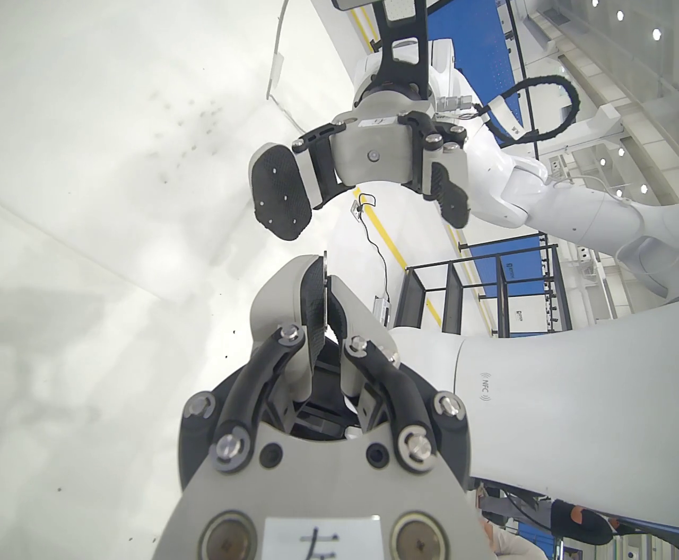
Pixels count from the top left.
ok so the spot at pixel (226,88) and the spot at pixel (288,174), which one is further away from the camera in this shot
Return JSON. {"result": "spot at pixel (226,88)"}
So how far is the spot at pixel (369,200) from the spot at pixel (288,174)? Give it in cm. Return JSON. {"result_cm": 194.9}
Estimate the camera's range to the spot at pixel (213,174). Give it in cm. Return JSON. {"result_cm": 26.9}
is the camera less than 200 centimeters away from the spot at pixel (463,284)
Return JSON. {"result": false}
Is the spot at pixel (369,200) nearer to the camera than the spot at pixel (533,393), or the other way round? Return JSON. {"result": "spot at pixel (533,393)"}
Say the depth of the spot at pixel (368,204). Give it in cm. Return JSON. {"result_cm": 197.8}
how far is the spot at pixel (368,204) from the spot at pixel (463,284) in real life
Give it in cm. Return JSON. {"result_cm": 262.2}
